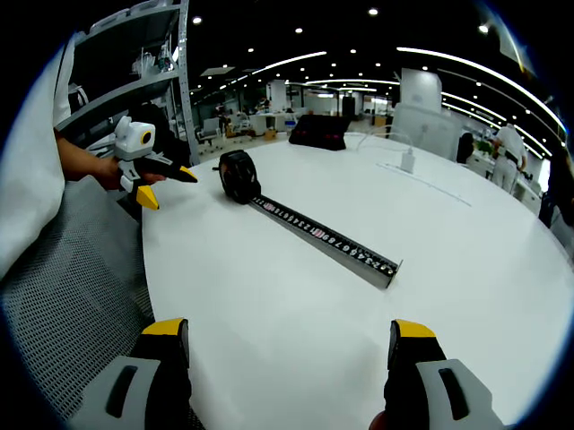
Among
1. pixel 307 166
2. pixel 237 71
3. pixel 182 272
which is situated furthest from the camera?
pixel 237 71

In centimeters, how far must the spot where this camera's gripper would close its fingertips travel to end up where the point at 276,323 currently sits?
2.7

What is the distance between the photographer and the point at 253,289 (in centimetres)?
17.0

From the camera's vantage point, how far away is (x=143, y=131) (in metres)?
0.23

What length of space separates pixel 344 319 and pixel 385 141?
830mm

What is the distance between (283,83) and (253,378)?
6.21 m

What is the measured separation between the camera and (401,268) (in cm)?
17.6

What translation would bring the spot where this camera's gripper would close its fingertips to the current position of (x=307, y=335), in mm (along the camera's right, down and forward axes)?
(10, 23, 6)

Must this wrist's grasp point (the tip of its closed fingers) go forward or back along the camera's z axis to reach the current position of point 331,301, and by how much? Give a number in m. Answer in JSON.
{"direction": "forward", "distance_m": 0.030}

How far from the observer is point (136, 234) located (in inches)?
10.64

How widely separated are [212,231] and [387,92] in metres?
5.92

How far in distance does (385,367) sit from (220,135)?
5.43 meters

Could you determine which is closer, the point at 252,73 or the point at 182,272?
the point at 182,272

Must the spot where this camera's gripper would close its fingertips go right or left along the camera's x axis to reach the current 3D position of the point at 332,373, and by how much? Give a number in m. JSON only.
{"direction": "right", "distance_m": 0.027}

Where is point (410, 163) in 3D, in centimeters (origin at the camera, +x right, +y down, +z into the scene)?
(32.7, -17.4, 41.4)

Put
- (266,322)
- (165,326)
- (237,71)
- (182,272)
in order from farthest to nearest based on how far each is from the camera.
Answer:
(237,71)
(182,272)
(266,322)
(165,326)

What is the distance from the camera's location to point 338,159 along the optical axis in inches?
18.67

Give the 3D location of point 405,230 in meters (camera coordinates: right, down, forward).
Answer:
(0.159, 0.003, 0.224)

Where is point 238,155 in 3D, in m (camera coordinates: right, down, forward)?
(-0.084, -0.121, 0.292)

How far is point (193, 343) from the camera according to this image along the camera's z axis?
123 millimetres

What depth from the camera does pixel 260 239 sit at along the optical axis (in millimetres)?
229

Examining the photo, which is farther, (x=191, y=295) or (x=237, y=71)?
(x=237, y=71)

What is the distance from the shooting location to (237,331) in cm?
13.6

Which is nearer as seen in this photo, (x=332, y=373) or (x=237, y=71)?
(x=332, y=373)

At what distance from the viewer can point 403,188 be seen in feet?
1.06

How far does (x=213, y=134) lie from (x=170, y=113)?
3770 millimetres

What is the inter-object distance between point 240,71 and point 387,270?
6.14 metres
